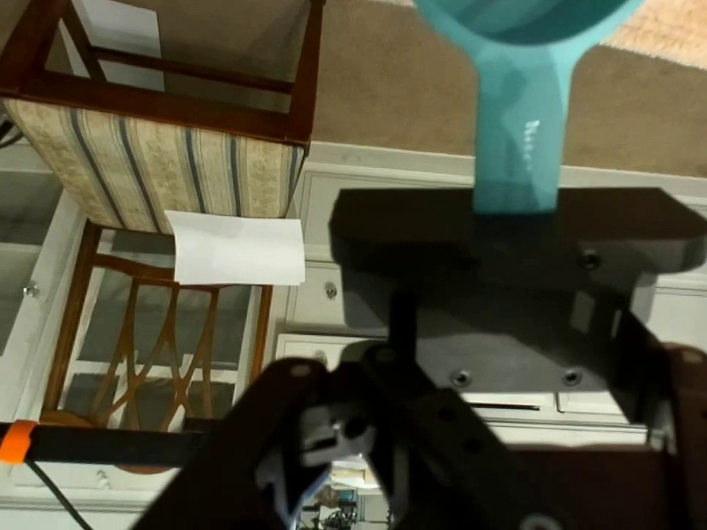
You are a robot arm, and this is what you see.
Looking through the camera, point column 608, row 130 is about one hundred forty-eight centimetres away.
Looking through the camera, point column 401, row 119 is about one hundred forty-eight centimetres away.
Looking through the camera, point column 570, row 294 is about fourteen centimetres away.
